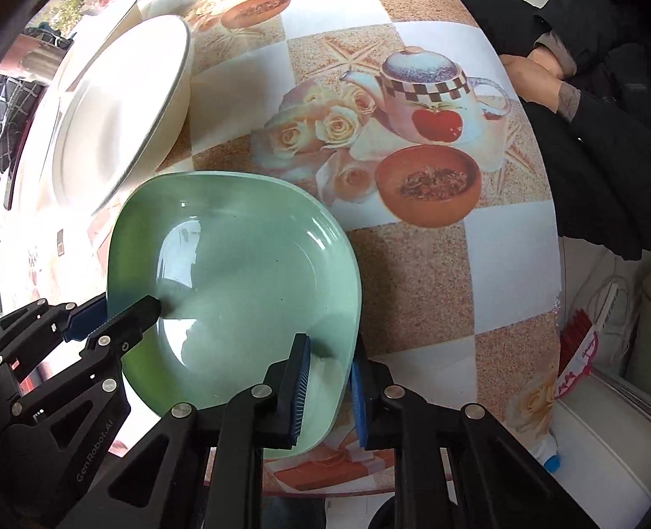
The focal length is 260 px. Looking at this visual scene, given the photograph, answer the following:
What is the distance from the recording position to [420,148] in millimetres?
124

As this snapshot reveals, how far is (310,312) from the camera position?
5.27 inches

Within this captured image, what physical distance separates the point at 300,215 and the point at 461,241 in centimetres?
8.5

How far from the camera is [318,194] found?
13.4 centimetres

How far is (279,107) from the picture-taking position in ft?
0.439

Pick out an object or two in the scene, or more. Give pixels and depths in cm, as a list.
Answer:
- table (430,282): 13.0 cm

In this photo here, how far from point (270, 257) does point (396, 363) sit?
0.091 meters

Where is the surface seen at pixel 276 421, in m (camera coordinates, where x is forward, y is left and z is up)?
(0.066, 0.014, -0.046)

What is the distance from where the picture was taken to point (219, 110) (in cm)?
13.9

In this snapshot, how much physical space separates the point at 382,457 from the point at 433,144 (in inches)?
7.99

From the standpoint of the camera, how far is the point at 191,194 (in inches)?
4.92

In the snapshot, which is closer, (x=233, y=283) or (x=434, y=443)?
(x=434, y=443)

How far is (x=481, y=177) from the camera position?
12.1 centimetres

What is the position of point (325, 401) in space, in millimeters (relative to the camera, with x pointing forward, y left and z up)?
(117, 0, -68)

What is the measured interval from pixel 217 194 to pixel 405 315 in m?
0.118

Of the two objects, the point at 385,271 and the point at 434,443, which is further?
the point at 385,271

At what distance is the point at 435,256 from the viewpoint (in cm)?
12.9
